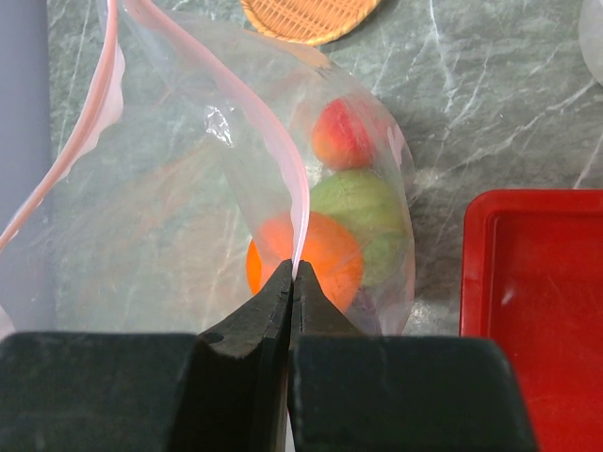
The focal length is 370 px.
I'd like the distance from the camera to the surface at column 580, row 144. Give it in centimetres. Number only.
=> 27.9
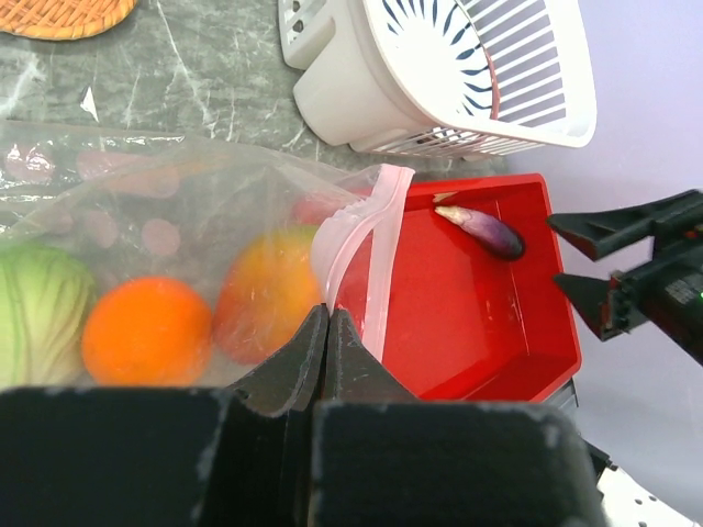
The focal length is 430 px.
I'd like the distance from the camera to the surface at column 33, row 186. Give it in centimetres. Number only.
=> 30.1
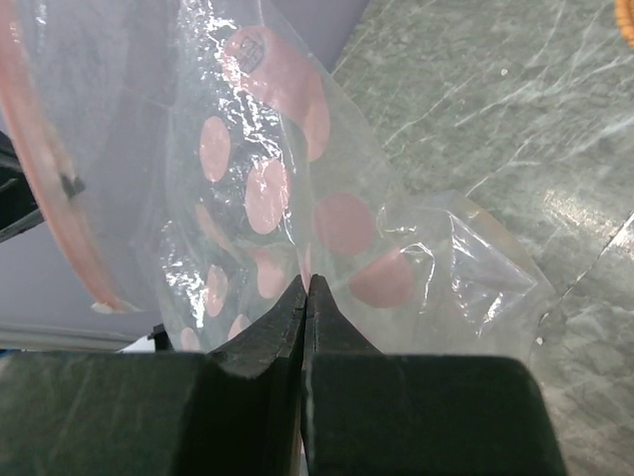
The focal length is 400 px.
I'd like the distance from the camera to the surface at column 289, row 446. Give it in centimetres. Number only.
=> 7.2
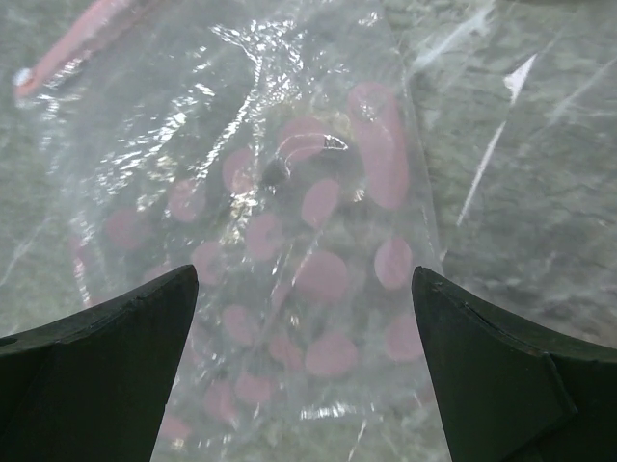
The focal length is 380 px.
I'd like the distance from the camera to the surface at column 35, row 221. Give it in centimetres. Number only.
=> 31.6
